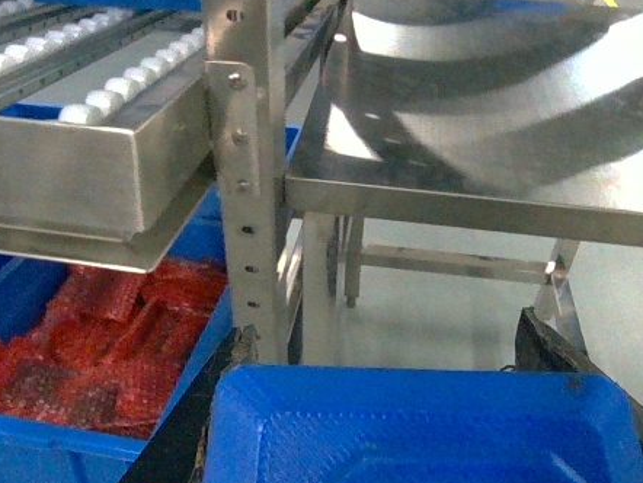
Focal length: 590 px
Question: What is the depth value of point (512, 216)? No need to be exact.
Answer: Relative to the camera, point (512, 216) sits at a depth of 53 cm.

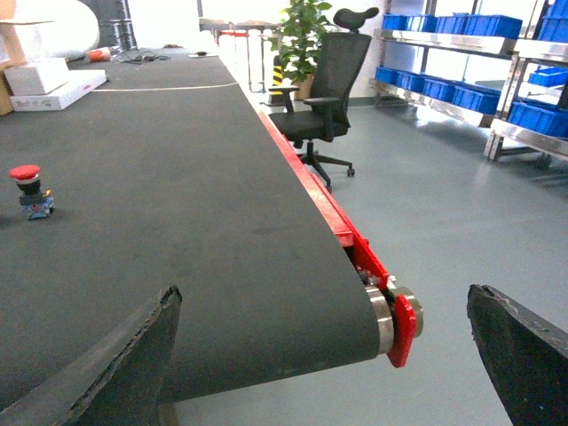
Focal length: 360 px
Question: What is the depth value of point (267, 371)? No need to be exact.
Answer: Relative to the camera, point (267, 371) sits at a depth of 38 cm.

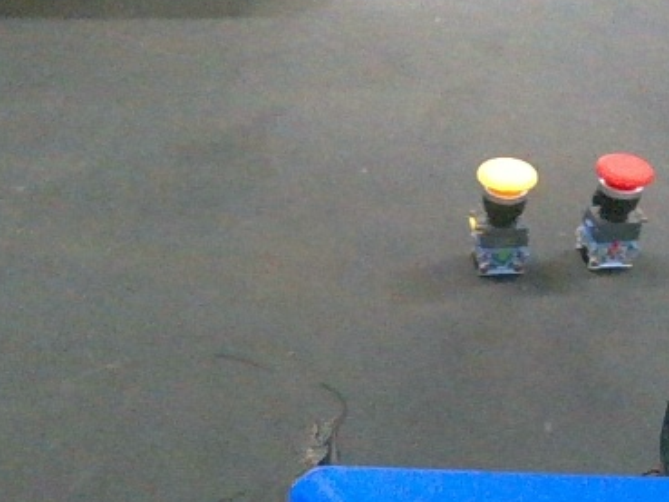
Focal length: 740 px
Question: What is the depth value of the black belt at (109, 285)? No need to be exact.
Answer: Relative to the camera, the black belt at (109, 285) sits at a depth of 53 cm.

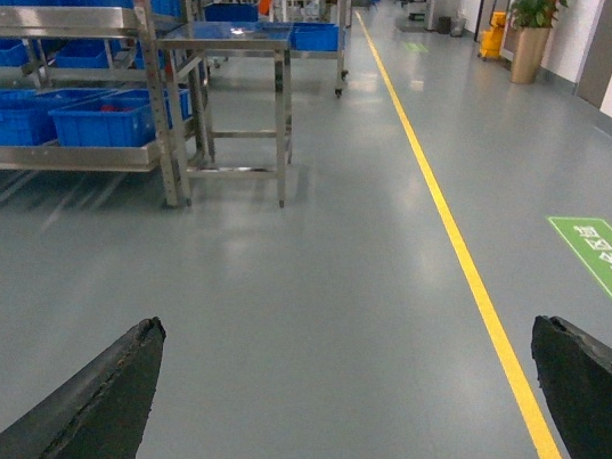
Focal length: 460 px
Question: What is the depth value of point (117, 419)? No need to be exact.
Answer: Relative to the camera, point (117, 419) sits at a depth of 8 cm.

